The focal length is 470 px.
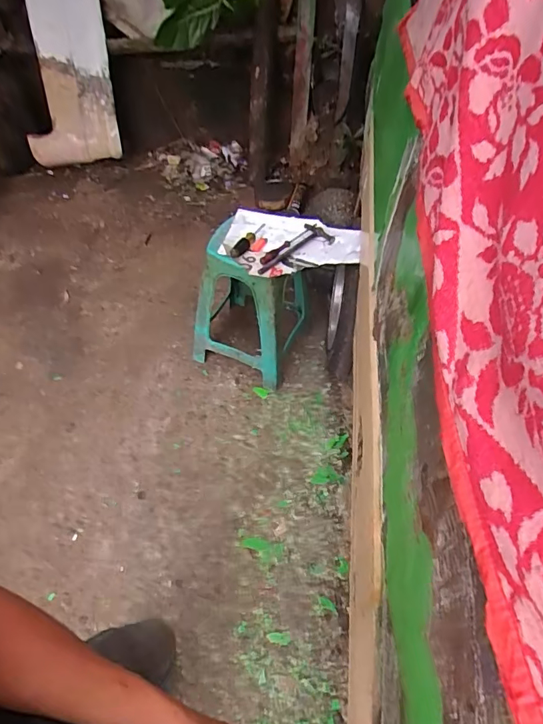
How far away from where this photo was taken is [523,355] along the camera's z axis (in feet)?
1.150

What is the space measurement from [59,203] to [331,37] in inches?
55.30

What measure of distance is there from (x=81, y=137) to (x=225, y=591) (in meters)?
2.118

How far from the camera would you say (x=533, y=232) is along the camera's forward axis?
38.8 centimetres

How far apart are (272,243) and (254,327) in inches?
19.10

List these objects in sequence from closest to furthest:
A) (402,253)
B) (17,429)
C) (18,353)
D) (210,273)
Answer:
(402,253) < (210,273) < (17,429) < (18,353)

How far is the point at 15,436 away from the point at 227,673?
94.7 cm

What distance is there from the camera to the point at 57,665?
1.325 ft

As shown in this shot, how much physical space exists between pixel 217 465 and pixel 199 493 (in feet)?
0.328

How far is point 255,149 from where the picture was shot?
85.02 inches

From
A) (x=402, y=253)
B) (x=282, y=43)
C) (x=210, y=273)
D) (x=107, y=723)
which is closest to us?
(x=107, y=723)

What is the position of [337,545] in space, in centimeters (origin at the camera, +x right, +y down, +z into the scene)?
(17.9, 49.9, 127.7)

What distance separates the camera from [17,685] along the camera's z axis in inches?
15.08

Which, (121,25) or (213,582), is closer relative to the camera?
(213,582)

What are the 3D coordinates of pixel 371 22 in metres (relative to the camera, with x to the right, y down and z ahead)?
(0.347, -1.181, 1.634)

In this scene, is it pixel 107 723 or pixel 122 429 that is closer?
pixel 107 723

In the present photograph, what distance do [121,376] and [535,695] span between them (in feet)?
4.923

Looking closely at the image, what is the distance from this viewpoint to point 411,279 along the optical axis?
2.467 ft

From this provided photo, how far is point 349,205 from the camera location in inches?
77.55

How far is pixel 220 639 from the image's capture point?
1.140 m

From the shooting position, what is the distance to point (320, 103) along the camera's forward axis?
212.6cm

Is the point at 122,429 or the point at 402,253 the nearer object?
the point at 402,253

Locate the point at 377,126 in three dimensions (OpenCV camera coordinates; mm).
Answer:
(350, -781, 1557)
